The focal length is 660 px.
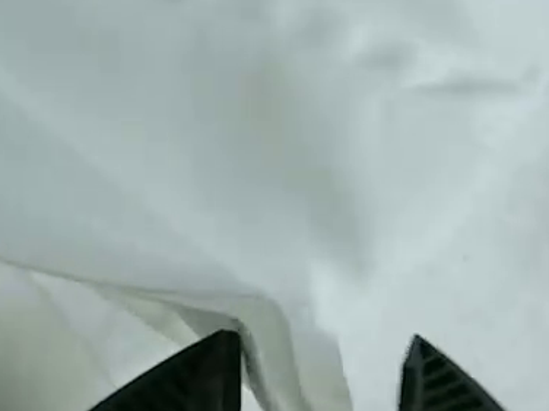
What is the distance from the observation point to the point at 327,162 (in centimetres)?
15.4

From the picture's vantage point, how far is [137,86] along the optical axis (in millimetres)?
149

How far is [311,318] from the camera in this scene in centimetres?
16.1

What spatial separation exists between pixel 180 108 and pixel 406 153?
2.09 inches

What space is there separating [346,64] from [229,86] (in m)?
0.027

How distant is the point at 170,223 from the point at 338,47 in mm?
55

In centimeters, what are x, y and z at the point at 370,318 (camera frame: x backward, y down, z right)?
(-16.3, 2.8, 2.4)

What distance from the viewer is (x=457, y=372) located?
0.115 meters

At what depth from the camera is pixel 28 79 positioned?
0.147 m

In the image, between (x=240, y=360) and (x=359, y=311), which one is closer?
(x=240, y=360)

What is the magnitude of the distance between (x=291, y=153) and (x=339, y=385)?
0.061 metres

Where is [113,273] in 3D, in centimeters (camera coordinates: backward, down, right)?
(-15.7, 1.6, -3.9)

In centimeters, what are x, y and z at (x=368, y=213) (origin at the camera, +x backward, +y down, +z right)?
(-15.7, 0.2, 2.2)

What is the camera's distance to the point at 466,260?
161mm

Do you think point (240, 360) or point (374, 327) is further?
point (374, 327)

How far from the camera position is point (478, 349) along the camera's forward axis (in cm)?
16.6

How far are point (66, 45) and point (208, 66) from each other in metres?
0.031

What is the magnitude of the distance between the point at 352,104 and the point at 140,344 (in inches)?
3.04

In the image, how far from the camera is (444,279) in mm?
162

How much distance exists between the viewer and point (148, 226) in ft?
0.510
